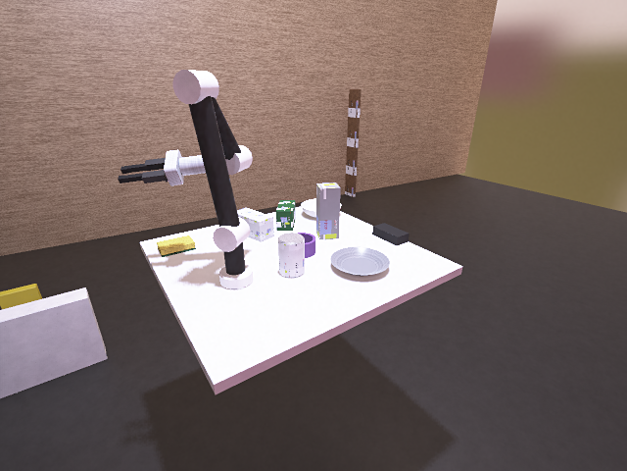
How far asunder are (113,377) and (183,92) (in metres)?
1.584

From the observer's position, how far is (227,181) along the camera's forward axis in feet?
2.665

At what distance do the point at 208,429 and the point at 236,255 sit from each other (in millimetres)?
991

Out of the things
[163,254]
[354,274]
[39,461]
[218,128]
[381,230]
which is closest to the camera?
[218,128]

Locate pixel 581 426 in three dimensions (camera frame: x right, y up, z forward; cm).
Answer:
(115.9, -82.4, 145.7)

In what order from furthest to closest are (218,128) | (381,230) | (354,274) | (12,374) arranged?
(12,374) → (381,230) → (354,274) → (218,128)

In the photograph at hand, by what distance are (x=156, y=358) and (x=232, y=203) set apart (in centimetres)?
138.3

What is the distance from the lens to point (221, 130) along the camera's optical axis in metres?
0.821

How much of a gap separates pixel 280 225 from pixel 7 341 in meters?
1.378

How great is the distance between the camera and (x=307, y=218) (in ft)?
4.501

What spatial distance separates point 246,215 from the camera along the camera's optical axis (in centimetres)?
118.4

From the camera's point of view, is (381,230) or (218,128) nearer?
(218,128)

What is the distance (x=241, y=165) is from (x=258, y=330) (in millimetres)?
433

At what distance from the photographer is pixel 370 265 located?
3.308 ft

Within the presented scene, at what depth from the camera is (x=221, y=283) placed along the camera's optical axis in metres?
0.900

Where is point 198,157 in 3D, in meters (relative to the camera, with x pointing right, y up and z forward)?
(-0.309, 0.209, 0.904)

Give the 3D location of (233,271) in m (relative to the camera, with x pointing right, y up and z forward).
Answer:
(-0.211, -0.094, 0.890)

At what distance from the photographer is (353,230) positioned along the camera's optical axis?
4.142ft

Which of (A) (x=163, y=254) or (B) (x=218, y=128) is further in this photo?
(A) (x=163, y=254)

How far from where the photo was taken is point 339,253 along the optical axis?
3.432 ft

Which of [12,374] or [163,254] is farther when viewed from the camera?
[12,374]

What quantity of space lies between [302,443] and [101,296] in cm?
175.9

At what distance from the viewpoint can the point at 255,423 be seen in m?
1.465
